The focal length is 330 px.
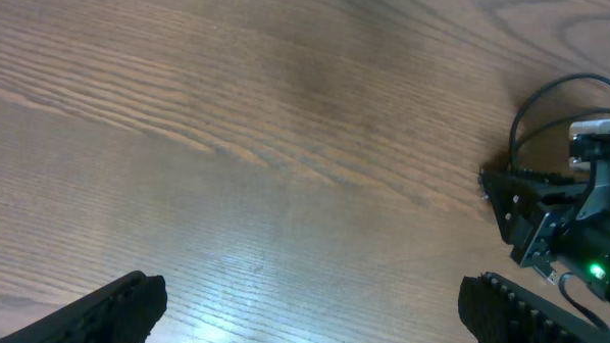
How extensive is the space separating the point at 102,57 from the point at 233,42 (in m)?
0.14

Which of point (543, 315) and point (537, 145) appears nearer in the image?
point (543, 315)

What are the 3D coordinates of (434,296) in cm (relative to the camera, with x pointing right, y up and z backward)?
(14.2, -13.8, -35.9)

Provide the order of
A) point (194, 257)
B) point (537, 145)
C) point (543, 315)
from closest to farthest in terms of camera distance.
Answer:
point (543, 315) → point (194, 257) → point (537, 145)

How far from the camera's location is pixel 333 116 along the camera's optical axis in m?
0.37

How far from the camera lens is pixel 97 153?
1.163 feet

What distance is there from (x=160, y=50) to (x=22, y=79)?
0.14 m

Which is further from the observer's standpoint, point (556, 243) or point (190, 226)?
point (190, 226)

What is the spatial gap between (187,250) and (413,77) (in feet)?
1.03

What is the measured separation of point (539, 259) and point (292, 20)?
345 mm

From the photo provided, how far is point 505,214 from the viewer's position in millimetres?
325

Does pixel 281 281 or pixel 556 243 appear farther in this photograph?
pixel 281 281

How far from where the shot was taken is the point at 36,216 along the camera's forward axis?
0.35m

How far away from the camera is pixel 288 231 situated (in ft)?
1.17

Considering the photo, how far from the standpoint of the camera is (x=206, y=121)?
0.36m

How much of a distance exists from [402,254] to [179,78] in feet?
1.02

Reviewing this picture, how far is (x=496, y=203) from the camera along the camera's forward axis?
0.34m

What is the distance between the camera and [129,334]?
8.0 cm

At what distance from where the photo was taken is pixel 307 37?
1.225ft

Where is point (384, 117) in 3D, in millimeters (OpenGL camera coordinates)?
(89, 60, -371)

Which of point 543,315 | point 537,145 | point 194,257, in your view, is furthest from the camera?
point 537,145

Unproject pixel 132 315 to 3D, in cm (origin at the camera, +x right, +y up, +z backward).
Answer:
(-4.1, -3.4, -7.9)

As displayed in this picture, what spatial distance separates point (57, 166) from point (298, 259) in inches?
10.68
